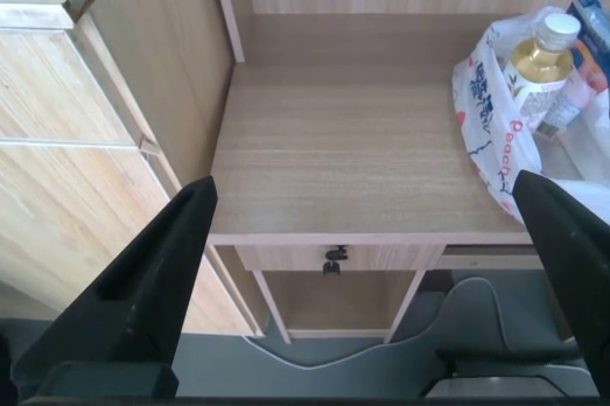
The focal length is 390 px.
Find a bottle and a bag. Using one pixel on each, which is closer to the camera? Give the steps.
Bottle: at (541, 62), depth ≈ 41.0 cm
Bag: at (588, 160), depth ≈ 47.1 cm
Depths: 41.0 < 47.1
Closer: bottle
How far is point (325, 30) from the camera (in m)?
0.67
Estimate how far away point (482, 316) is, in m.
1.07
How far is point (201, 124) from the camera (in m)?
0.52
